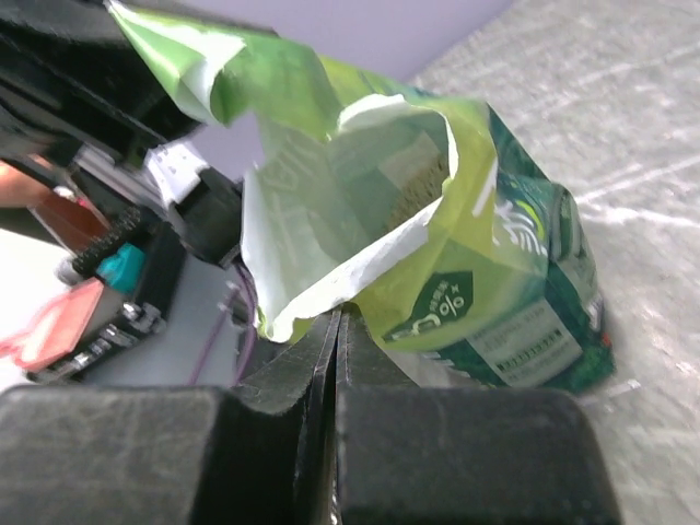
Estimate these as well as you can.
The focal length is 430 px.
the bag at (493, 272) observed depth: 7 in
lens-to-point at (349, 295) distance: 5 in
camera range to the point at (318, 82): 6 in
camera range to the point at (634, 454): 9 in
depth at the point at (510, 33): 21 in
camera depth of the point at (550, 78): 17 in
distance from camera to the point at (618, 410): 9 in
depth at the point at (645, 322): 10 in
